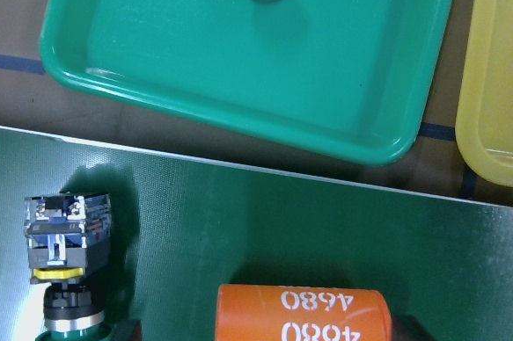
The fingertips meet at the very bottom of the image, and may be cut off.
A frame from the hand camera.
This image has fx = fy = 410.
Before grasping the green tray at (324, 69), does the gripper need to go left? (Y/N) N
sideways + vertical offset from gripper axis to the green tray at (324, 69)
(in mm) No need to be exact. 51 to the right; 119 up
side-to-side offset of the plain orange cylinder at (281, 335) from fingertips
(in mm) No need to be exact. 7 to the right
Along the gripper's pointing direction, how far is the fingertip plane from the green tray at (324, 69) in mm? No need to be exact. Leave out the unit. 139
